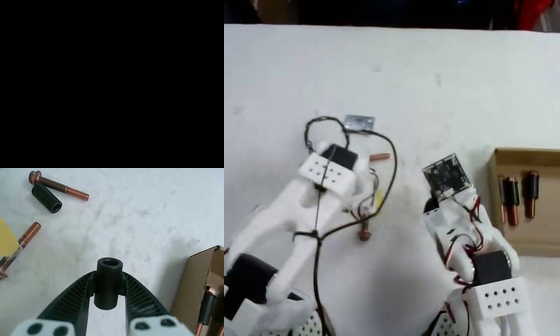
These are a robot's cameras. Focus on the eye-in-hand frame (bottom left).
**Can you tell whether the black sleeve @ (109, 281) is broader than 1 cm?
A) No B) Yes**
B

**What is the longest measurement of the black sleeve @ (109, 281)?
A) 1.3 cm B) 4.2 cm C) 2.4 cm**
B

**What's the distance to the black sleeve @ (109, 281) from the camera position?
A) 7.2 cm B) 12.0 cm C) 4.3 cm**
B

